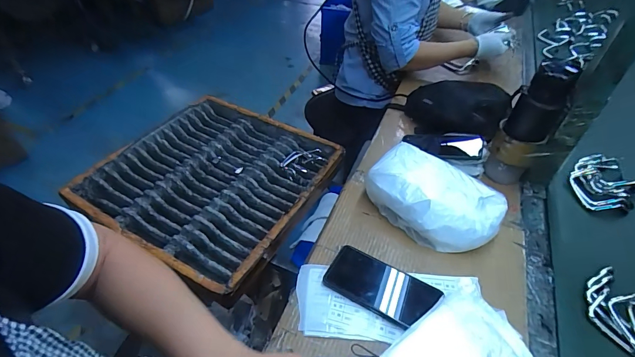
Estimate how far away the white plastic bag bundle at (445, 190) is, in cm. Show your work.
Edge pixels: (371, 167), (493, 237)
True size ≈ 24.2 cm
Size in the image = √((493 - 371)² + (237 - 167)²) = 141 px
Focal length ≈ 350 px
Depth = focal length · true size / size in the image = 350 · 24.2 / 141 = 60.1 cm
